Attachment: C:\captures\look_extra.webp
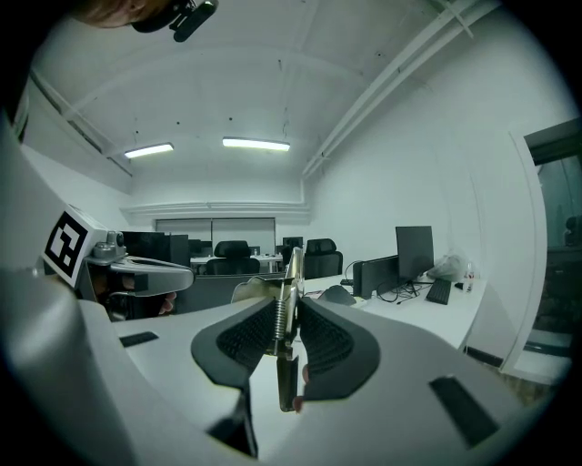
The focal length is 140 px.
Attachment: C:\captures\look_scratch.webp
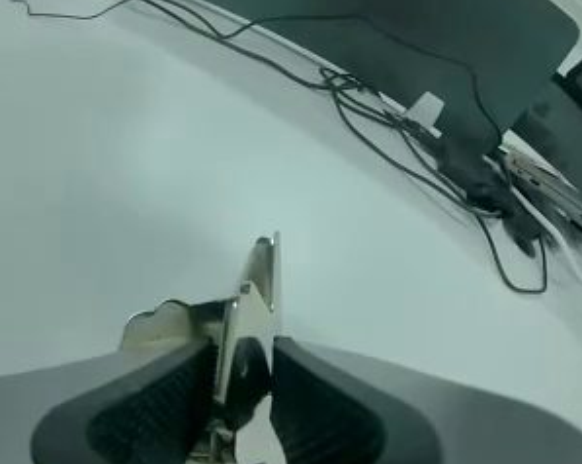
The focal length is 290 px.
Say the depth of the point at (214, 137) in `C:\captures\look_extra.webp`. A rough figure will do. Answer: 2.4 m.
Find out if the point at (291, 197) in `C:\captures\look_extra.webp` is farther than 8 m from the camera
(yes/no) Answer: No.
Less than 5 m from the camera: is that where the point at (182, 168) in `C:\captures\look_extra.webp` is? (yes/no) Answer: Yes.
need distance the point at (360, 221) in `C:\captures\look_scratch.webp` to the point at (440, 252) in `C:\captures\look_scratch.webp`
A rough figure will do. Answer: 0.1 m.
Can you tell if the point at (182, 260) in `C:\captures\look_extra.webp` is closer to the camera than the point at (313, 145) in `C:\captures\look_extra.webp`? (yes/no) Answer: Yes.
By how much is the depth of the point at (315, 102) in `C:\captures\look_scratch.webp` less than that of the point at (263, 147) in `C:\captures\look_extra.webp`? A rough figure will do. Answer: 1.9 m.
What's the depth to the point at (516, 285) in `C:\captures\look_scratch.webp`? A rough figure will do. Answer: 0.3 m.
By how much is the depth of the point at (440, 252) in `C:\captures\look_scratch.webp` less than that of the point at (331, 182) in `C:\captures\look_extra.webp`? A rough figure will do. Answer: 2.7 m.
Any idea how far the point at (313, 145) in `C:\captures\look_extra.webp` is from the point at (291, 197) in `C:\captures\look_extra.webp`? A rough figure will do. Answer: 1.5 m.
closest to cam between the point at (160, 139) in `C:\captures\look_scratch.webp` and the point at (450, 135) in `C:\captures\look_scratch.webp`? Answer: The point at (160, 139) in `C:\captures\look_scratch.webp`.
